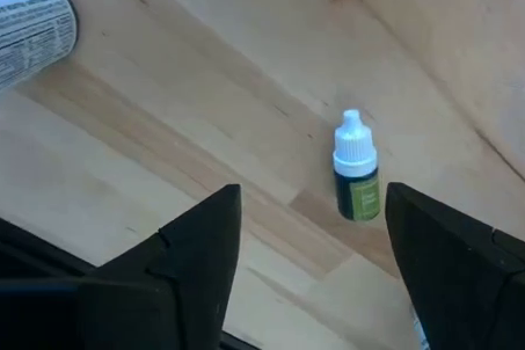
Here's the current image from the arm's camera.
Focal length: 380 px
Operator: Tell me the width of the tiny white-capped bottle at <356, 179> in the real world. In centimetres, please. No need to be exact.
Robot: Roughly 2 centimetres.
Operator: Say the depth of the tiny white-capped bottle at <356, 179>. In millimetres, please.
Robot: Roughly 153 millimetres.
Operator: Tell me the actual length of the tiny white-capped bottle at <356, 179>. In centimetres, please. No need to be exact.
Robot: Roughly 5 centimetres.
